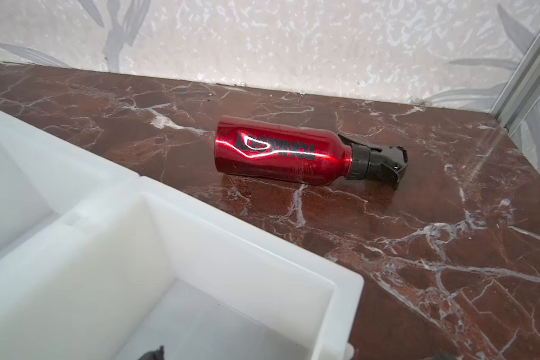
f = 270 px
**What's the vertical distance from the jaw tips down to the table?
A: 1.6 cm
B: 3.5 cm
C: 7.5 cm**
C

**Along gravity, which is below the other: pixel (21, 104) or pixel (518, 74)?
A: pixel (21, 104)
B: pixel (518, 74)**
A

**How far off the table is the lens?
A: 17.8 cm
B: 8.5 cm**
A

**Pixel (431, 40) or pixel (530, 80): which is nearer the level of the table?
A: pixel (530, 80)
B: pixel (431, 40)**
A

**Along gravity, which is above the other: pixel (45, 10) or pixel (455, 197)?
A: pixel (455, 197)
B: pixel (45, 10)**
B

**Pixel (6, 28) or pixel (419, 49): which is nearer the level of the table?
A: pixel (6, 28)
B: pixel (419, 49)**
A

